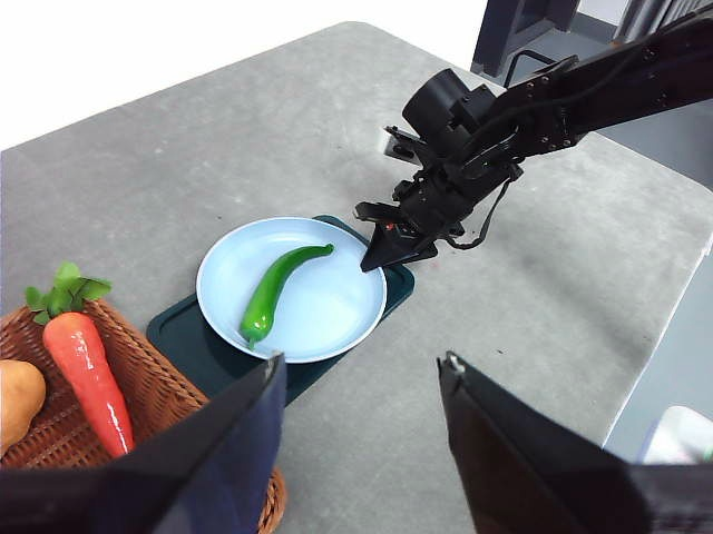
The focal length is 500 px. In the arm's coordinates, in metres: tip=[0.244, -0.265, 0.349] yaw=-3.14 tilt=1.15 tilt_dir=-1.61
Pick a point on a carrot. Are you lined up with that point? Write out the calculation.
Carrot: pixel (90, 368)
Going straight down, the gripper lands: below the image
Offset right in the image ≈ -0.205 m
Offset up in the image ≈ 0.167 m
Image right, in the arm's axes = (cos(yaw), sin(yaw)) = (cos(-3.14), sin(-3.14)) = (-1.000, -0.002)
Image up, in the arm's axes = (-sin(yaw), cos(yaw)) = (0.002, -1.000)
Move = offset right × image right + offset up × image up = -0.205 × (-1.000, -0.002) + 0.167 × (0.002, -1.000) = (0.205, -0.167) m
Target = tip + move = (0.244, -0.265) + (0.205, -0.167) = (0.449, -0.432) m
Length of the move = √(0.205² + (-0.167)²) = 0.264 m
Lined up (within 0.02 m)? 0.264 ≥ 0.02, so no
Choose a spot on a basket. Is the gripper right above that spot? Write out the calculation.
Basket: pixel (45, 446)
Going straight down, the gripper lands: below the image
Offset right in the image ≈ -0.239 m
Offset up in the image ≈ 0.120 m
Image right, in the arm's axes = (cos(yaw), sin(yaw)) = (cos(-3.14), sin(-3.14)) = (-1.000, -0.002)
Image up, in the arm's axes = (-sin(yaw), cos(yaw)) = (0.002, -1.000)
Move = offset right × image right + offset up × image up = -0.239 × (-1.000, -0.002) + 0.120 × (0.002, -1.000) = (0.239, -0.120) m
Target = tip + move = (0.244, -0.265) + (0.239, -0.120) = (0.483, -0.385) m
Length of the move = √(0.239² + (-0.120)²) = 0.267 m
Lined up (within 0.02 m)? 0.267 ≥ 0.02, so no
